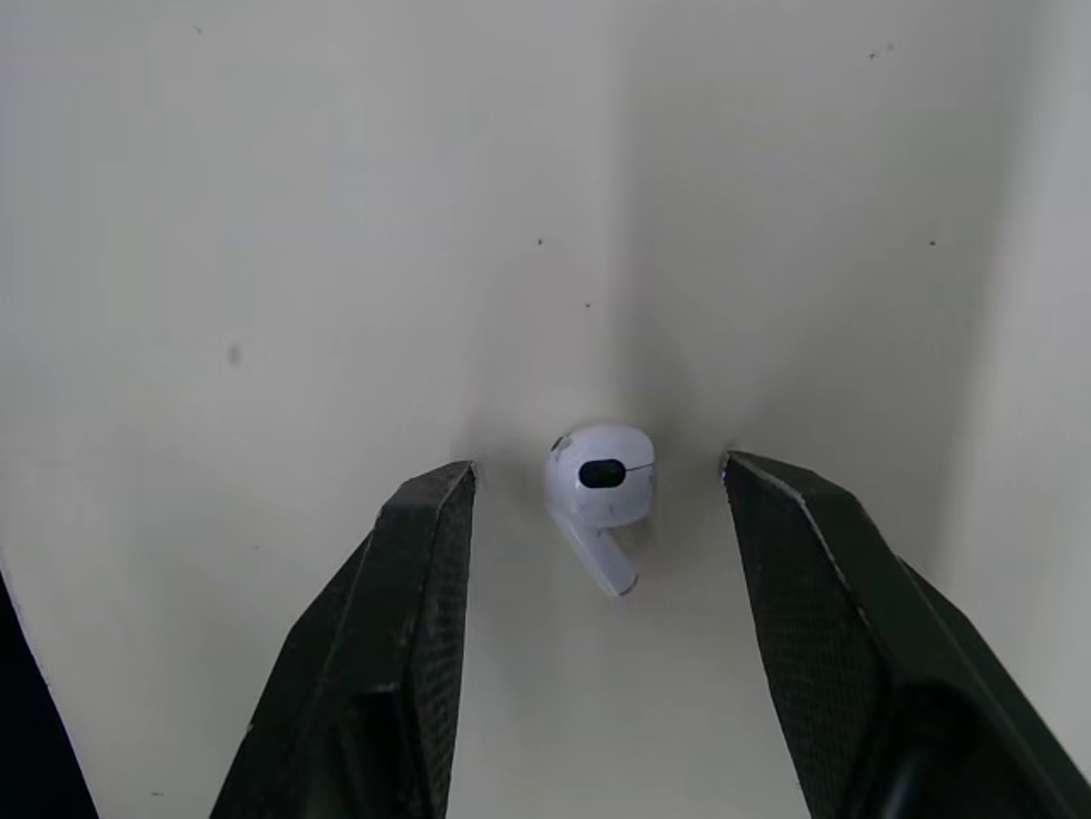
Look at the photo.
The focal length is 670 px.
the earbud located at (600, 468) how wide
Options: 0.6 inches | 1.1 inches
0.6 inches
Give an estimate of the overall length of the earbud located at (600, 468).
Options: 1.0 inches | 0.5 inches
1.0 inches
